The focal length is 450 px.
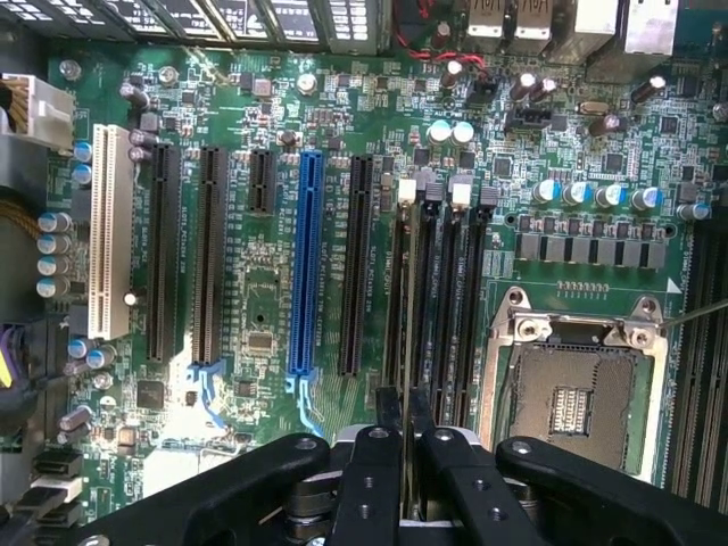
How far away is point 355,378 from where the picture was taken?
190 mm

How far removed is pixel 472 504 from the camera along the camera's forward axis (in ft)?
0.258

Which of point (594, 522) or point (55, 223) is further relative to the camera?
point (55, 223)

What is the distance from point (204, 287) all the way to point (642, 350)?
185 millimetres

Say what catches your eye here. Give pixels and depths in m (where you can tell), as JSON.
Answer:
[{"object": "ram", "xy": [408, 330]}, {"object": "open processor socket", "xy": [569, 393], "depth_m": 0.188}]

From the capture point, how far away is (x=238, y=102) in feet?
0.604

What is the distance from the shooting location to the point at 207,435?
0.640ft

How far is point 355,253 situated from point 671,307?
13.5 centimetres

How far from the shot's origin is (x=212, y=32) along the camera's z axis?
6.84 inches

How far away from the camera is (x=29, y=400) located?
0.144m

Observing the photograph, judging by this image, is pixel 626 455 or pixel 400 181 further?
pixel 626 455

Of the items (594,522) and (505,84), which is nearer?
(594,522)

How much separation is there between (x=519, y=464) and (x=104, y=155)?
0.584ft

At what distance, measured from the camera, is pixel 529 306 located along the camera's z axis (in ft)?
0.615

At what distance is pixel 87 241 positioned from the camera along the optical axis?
0.189 meters

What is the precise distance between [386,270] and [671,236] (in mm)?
119

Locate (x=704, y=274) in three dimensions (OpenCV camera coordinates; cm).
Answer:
(14.1, -0.2, 18.3)

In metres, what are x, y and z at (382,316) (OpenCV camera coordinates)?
(0.008, 0.016, 0.189)
